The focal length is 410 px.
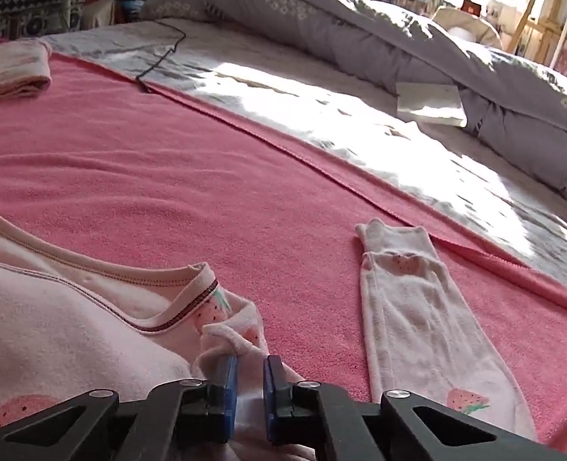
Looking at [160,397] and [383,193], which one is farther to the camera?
[383,193]

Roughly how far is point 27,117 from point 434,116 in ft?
2.177

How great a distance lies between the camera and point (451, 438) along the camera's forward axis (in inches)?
2.81

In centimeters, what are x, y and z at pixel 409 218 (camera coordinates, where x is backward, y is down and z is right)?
(-41.4, -1.4, 13.1)

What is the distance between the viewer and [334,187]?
41.9 centimetres

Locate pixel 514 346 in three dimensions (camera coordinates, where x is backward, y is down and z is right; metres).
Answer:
(-0.295, 0.091, 0.196)

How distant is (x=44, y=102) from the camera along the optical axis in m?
0.415

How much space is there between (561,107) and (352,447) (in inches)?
37.17

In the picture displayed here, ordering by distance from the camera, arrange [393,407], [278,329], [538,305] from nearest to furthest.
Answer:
[393,407]
[278,329]
[538,305]

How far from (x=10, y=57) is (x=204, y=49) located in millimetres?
441

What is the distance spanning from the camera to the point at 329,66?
0.936 meters

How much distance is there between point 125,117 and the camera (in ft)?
1.388

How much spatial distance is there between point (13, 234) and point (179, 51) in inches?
25.32

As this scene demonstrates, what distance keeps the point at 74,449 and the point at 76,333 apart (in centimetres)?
8.7

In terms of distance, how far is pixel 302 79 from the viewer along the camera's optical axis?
30.05 inches

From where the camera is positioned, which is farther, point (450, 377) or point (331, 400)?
point (450, 377)

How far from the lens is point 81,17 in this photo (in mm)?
1532

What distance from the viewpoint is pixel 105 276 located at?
0.217m

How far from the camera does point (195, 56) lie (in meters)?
0.736

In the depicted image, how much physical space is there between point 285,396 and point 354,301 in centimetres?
18.5

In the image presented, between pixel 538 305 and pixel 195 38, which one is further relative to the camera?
pixel 195 38

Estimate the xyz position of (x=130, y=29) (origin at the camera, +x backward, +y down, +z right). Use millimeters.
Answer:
(-835, -481, -346)

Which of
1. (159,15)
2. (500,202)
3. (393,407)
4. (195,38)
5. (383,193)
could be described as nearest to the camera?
(393,407)
